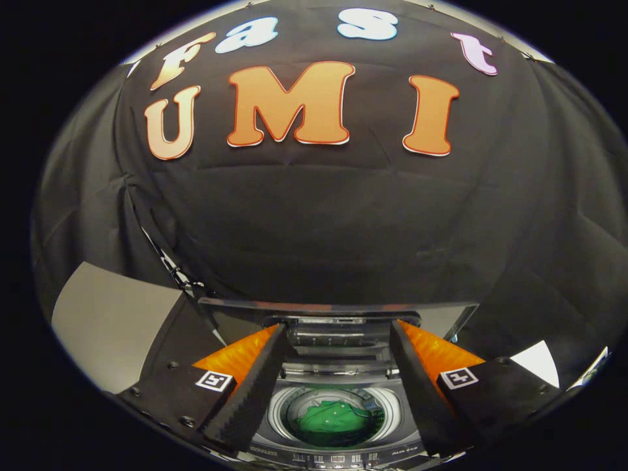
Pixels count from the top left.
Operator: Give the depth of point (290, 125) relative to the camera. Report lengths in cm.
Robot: 55.7 centimeters
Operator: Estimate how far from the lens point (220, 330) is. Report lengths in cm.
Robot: 25.4 centimeters
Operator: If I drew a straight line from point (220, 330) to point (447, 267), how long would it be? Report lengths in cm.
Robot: 82.2 centimeters
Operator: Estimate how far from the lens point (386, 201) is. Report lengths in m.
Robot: 0.640 meters
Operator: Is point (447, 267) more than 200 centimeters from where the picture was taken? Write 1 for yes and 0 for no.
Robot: 0
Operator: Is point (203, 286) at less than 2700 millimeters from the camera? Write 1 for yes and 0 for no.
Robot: 1
